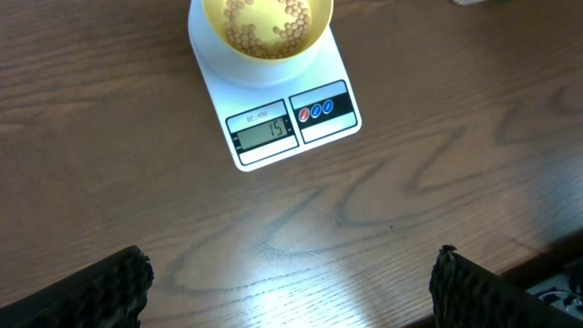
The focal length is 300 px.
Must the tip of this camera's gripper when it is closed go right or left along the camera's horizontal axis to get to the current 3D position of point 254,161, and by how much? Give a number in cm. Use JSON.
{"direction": "left", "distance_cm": 4.2}

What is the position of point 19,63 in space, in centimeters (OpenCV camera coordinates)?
(-29.4, -10.8, 31.5)

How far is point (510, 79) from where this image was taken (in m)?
0.39

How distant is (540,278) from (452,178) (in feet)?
0.55

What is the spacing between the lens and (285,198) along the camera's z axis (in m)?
0.34

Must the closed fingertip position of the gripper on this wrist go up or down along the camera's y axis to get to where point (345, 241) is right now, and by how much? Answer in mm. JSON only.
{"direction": "down", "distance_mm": 58}

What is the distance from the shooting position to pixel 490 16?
1.262ft

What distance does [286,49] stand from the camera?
1.002 ft

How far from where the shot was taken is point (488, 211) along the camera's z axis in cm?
37.4

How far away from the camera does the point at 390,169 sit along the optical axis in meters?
0.36

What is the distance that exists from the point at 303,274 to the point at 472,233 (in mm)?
219

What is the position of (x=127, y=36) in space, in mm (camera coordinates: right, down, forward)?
(-186, -143, 329)

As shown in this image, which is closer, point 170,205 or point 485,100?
point 170,205

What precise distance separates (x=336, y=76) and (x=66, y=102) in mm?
298

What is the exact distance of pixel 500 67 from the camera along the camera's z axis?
1.258 feet

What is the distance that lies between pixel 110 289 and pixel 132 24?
34.5 cm

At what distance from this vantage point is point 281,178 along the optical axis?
34.4cm

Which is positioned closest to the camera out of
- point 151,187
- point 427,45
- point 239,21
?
point 239,21

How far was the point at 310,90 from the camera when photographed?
330 millimetres

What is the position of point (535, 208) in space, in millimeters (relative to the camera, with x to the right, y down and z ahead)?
(315, 57, 382)

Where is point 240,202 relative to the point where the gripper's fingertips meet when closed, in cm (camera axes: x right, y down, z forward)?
(-5.9, 1.0, 24.3)

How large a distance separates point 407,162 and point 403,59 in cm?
12.9

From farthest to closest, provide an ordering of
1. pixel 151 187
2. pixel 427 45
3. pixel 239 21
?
pixel 427 45 > pixel 151 187 > pixel 239 21

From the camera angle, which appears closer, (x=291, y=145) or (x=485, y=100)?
(x=291, y=145)

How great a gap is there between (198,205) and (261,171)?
81mm

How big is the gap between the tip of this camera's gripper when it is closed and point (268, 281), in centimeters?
26.4
